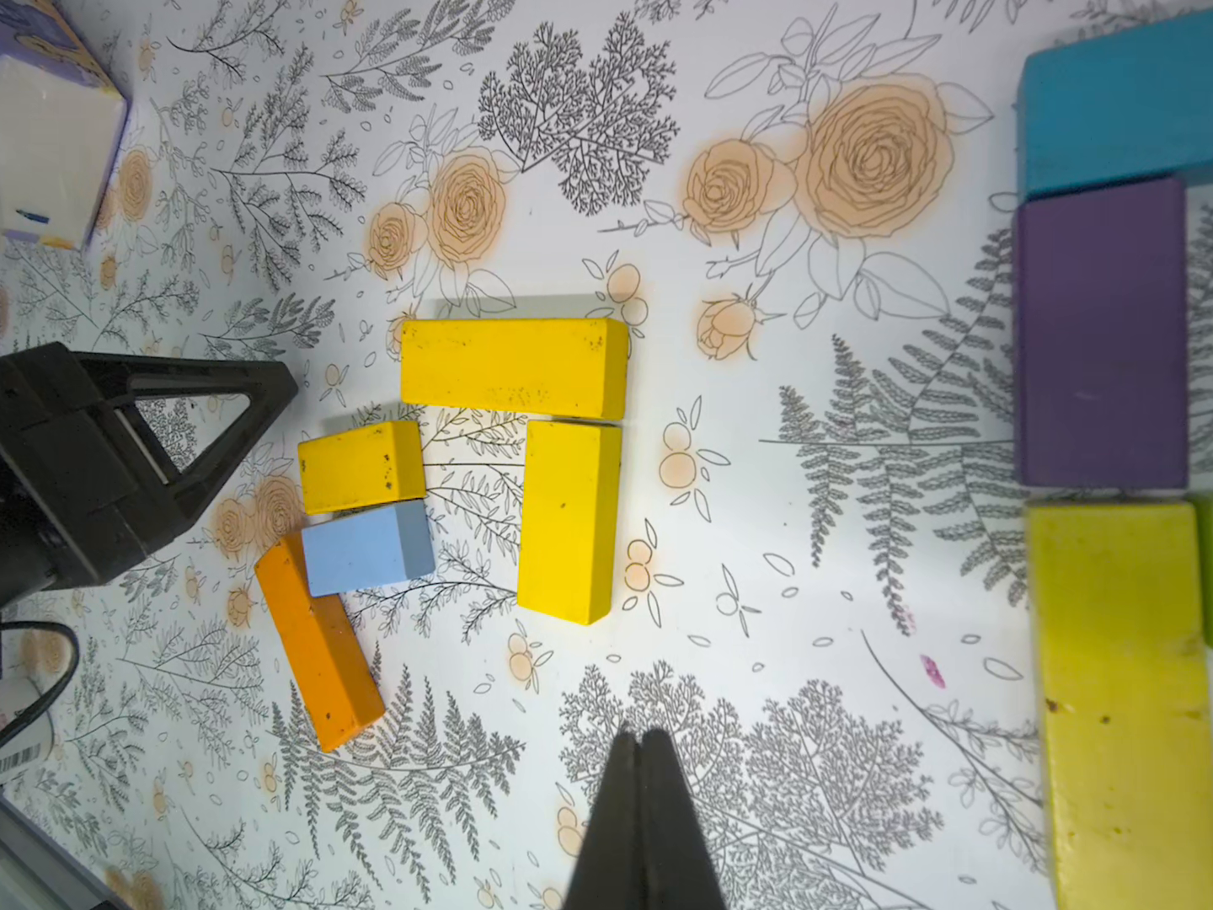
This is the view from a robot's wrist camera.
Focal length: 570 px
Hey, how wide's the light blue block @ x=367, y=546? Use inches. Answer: I'd estimate 1.2 inches.
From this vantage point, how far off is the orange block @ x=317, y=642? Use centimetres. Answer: The camera is 24.4 centimetres from the orange block @ x=317, y=642.
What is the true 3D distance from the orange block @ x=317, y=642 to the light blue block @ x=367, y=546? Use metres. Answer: roughly 0.053 metres
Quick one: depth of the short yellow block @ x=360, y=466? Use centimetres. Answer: About 22.9 centimetres.
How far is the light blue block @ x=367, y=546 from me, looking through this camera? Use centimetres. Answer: Looks like 22.9 centimetres.
